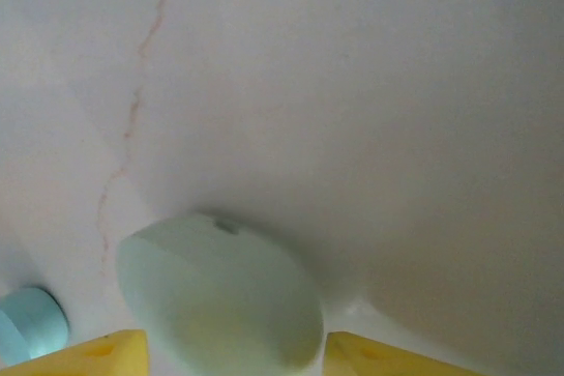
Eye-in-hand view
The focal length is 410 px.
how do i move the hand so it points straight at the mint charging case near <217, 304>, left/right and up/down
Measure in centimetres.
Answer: left: 0.4 centimeters; up: 1.6 centimeters
